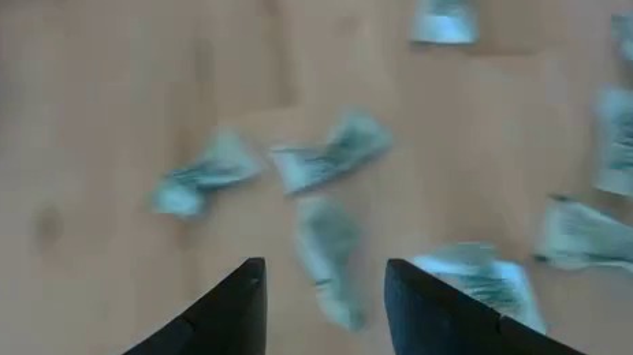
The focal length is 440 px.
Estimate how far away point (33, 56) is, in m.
0.24
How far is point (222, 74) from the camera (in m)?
0.23
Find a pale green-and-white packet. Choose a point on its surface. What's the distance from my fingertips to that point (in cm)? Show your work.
Where the fingertips would meet: at (328, 278), depth ~ 11.0 cm
Pale green-and-white packet: at (327, 232), depth ~ 19.1 cm
Forward = object depth - fingertip depth = 19.1 - 11.0 = 8.1 cm
Right of the fingertips ~ 0.7 cm
Down from the fingertips ~ -0.5 cm
Distance = sqrt(forward**2 + right**2 + down**2) = sqrt(8.1**2 + 0.7**2 + (-0.5)**2) = 8.1 cm
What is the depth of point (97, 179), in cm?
21.2
